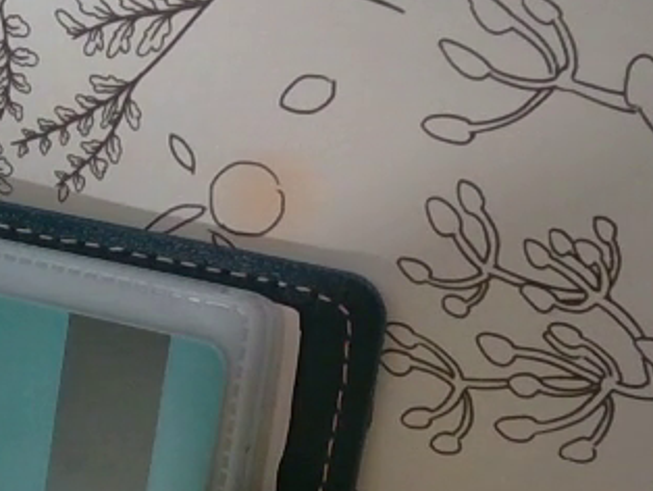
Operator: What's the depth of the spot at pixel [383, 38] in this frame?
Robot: 8.9 cm.
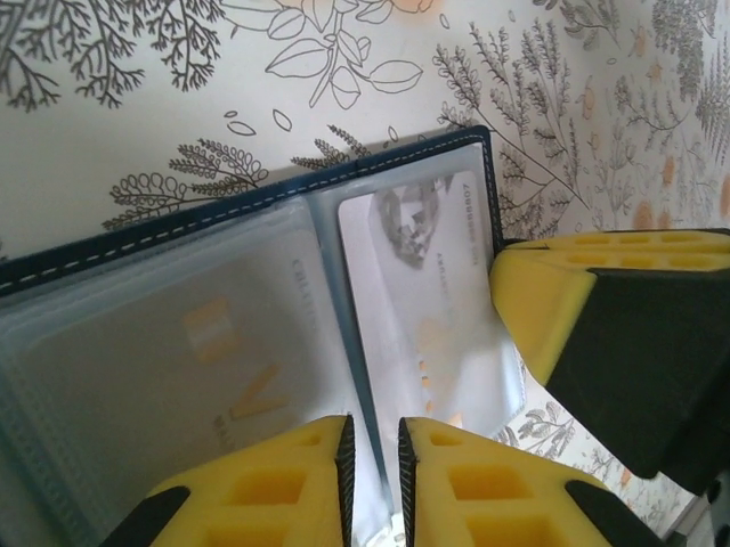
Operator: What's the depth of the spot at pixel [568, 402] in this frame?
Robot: 11.9 cm.
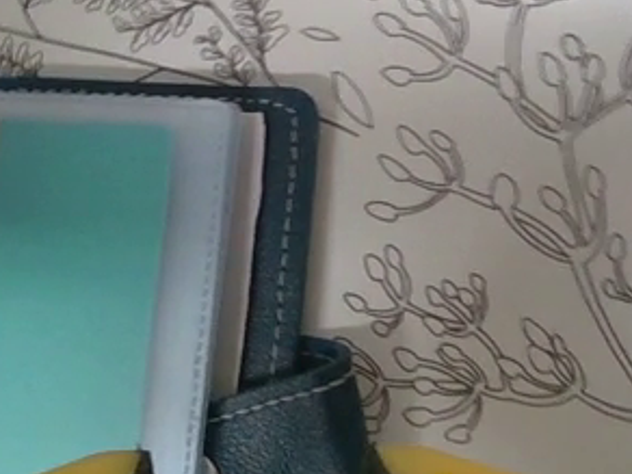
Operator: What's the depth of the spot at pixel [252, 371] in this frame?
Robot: 13.8 cm.
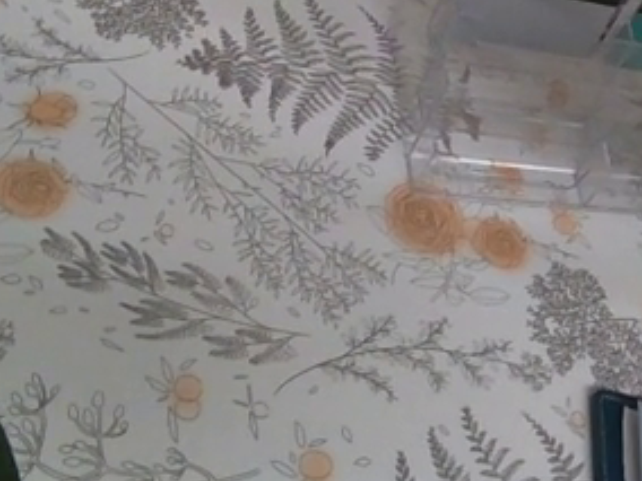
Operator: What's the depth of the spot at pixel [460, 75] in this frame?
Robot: 47.3 cm.
